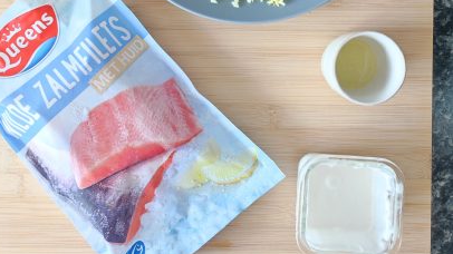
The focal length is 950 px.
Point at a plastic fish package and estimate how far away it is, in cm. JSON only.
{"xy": [111, 125], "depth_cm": 83.3}
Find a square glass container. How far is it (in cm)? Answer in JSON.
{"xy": [349, 207], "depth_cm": 81.7}
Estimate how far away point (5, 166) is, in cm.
84.1
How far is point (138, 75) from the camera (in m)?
0.836
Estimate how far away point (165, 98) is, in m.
0.837
